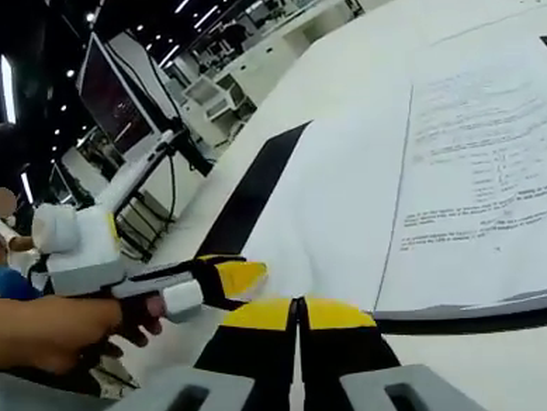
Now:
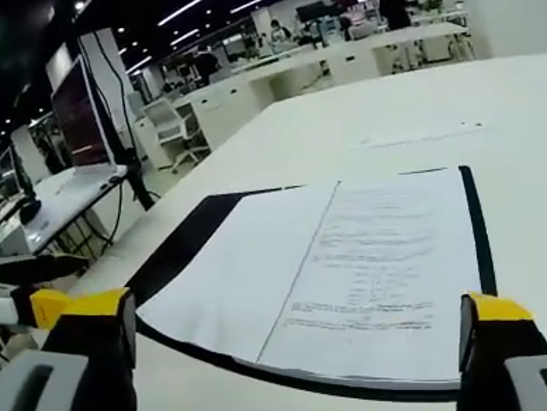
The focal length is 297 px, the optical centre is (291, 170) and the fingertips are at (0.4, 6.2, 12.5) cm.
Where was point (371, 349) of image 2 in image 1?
[530, 252]
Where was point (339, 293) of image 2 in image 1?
[461, 191]
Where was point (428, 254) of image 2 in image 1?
out of view
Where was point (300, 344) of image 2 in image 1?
[431, 269]
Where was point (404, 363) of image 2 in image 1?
out of view
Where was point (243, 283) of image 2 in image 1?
[333, 213]
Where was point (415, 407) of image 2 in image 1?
out of view
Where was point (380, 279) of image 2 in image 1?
[505, 162]
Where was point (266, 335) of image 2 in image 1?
[381, 269]
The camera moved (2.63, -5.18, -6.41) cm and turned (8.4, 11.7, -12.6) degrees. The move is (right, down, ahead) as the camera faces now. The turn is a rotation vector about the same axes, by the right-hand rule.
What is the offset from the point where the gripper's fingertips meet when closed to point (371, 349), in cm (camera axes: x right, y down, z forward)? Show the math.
Match in image 1: (530, 252)
Lens distortion: too large to triangulate
Depth: about 19.4 cm
Right of the camera: about 6.2 cm
Down from the camera: about 13.9 cm
Offset = (right, down, depth) - fingertips = (6.2, 13.9, 19.4) - (0.4, 6.2, 12.5) = (5.8, 7.7, 6.9) cm
Would closing now pinch that exact spot? no
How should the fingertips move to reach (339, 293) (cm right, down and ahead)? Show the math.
Match in image 1: (461, 191)
Lens distortion: too large to triangulate
Depth: about 25.9 cm
Right of the camera: about 4.5 cm
Down from the camera: about 11.5 cm
Offset = (right, down, depth) - fingertips = (4.5, 11.5, 25.9) - (0.4, 6.2, 12.5) = (4.1, 5.3, 13.4) cm
Would closing now pinch that exact spot? no
